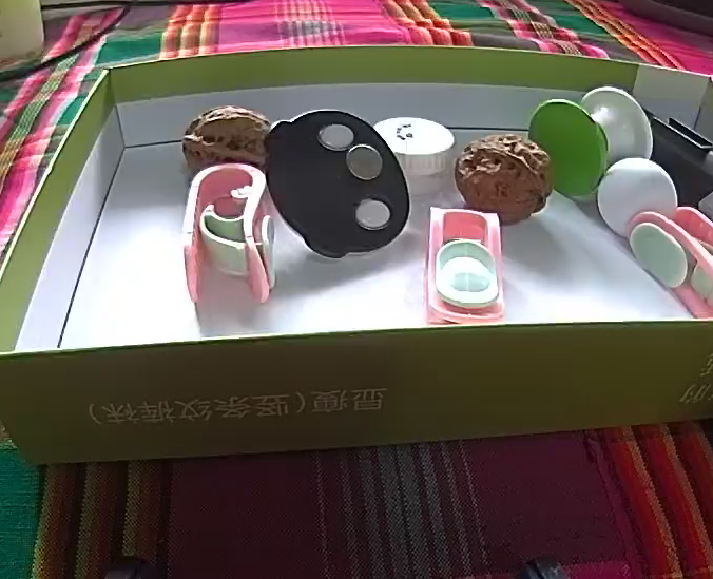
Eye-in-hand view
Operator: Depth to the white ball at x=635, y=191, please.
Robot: About 18.7 cm.
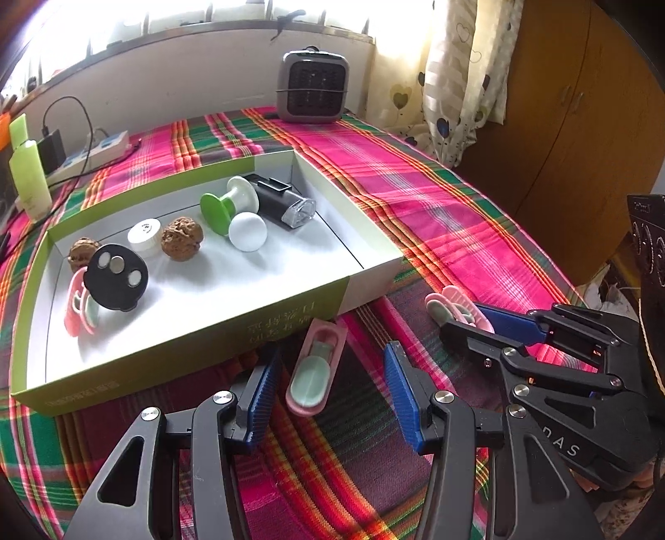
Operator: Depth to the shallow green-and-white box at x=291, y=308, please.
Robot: About 11.0 cm.
